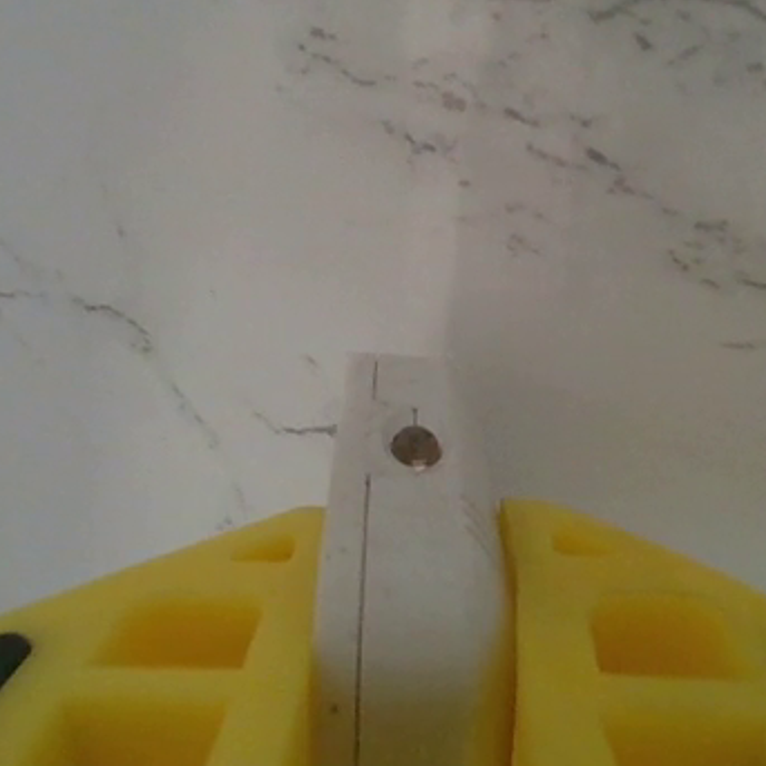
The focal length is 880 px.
fingertip move to the slim white remote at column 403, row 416: 0.1 cm left, 1.8 cm up, 0.1 cm forward.
